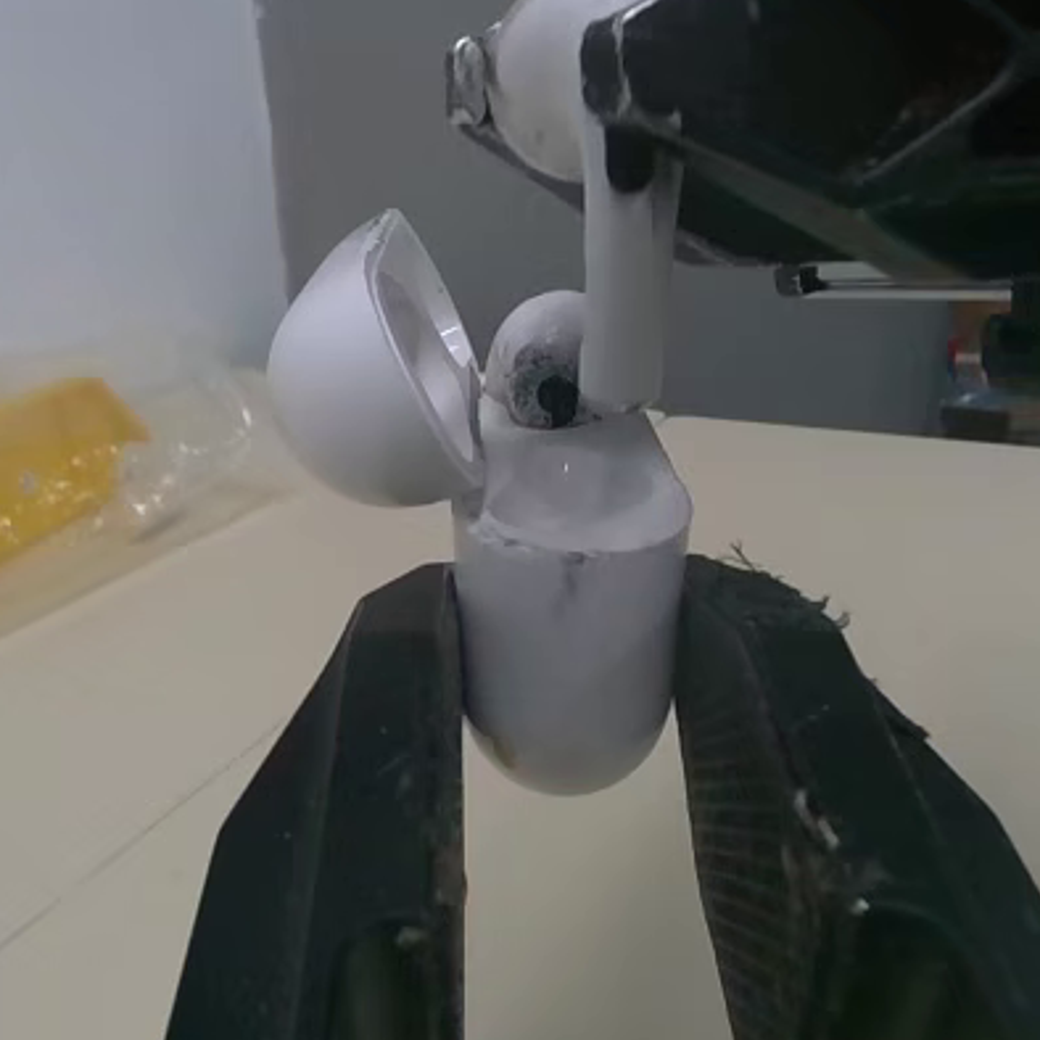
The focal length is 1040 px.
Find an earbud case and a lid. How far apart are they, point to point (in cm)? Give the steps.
Earbud case: at (566, 597), depth ~ 8.2 cm
Lid: at (376, 360), depth ~ 7.8 cm
Difference across the image ~ 2.3 cm
Depth difference = 8.2 - 7.8 = 0.4 cm
Distance = sqrt(difference across the image**2 + depth difference**2) = sqrt(2.3**2 + 0.4**2) = 2.3 cm
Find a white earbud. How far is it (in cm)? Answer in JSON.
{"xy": [550, 69], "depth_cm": 7.6}
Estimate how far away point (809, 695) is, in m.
0.07
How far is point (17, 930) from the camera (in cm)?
27.4
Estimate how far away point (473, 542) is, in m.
0.09
